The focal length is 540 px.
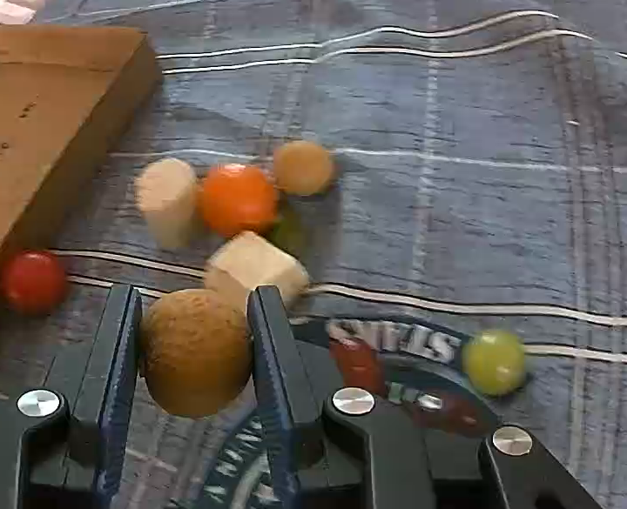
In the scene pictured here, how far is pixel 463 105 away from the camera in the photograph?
25.2 centimetres

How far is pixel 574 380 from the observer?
177 mm

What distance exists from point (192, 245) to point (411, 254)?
0.102 metres

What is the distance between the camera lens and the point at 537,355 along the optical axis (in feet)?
0.610

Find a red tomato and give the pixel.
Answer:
(33,281)

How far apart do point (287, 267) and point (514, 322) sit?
9.1 cm

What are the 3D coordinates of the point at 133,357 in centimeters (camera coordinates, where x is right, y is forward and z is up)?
(-3.4, 9.8, -2.1)

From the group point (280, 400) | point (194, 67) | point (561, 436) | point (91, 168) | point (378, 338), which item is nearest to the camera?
point (280, 400)

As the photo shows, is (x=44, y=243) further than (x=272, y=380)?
Yes

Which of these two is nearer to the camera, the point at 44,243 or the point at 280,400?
the point at 280,400

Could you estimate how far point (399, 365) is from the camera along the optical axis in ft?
0.648

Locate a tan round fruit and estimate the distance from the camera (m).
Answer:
(196, 353), 0.107 m

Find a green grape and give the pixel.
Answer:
(495, 359)

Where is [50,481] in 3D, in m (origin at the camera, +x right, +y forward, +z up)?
(-0.034, 0.064, -0.033)

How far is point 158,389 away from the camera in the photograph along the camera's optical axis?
109mm

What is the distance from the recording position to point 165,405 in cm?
11.1

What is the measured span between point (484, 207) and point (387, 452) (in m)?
0.167

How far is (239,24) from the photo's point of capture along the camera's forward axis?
1.091ft

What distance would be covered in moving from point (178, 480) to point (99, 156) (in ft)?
0.632

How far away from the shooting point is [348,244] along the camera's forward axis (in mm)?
228
